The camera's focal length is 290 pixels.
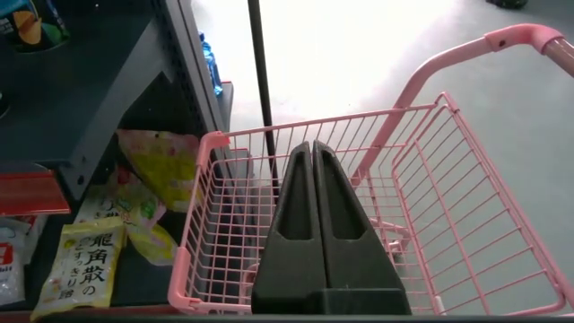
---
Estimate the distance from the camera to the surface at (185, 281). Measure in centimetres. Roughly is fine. About 38 centimetres
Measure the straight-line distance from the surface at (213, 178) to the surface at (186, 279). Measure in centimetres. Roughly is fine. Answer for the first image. About 26 centimetres
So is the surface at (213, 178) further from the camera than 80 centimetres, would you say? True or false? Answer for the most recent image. False
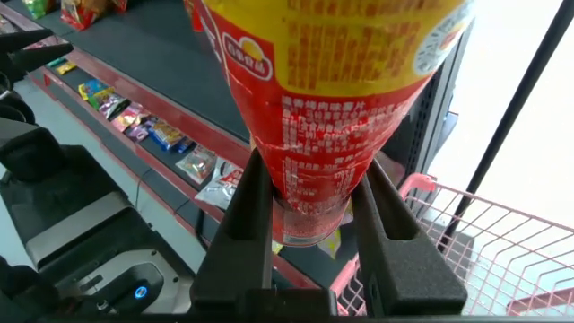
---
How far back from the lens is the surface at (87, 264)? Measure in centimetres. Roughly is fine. About 40 centimetres
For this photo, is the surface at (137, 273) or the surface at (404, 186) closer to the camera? The surface at (137, 273)
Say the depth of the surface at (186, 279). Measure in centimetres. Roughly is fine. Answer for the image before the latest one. About 39 centimetres
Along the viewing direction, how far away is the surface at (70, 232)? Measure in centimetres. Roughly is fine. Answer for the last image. About 42 centimetres
